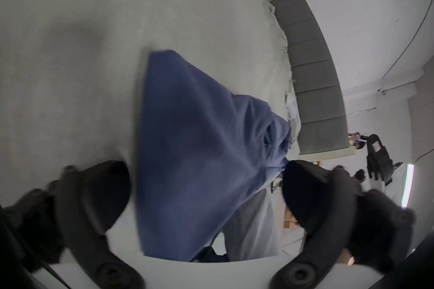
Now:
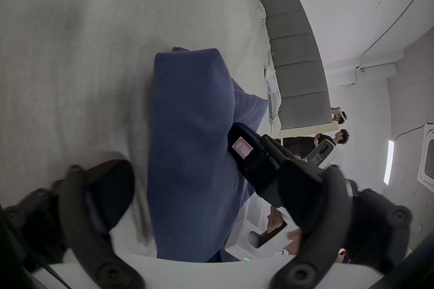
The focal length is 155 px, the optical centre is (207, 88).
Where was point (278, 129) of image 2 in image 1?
[297, 154]
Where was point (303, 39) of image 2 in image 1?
[322, 66]
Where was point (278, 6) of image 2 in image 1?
[298, 34]
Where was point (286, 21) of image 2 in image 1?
[306, 49]
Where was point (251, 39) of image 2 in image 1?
[273, 67]
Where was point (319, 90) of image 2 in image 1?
[337, 116]
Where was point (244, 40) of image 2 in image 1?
[266, 69]
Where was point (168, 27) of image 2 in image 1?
[208, 61]
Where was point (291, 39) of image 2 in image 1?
[311, 66]
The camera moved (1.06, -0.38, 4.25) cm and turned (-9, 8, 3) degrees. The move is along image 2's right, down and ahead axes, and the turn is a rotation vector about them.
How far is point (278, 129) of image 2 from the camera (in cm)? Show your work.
Same point in image 1: (297, 154)
Lens distortion: too large to triangulate
Depth ≈ 68.7 cm
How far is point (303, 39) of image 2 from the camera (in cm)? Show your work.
Same point in image 1: (322, 66)
Lens distortion: too large to triangulate
Depth ≈ 69.7 cm
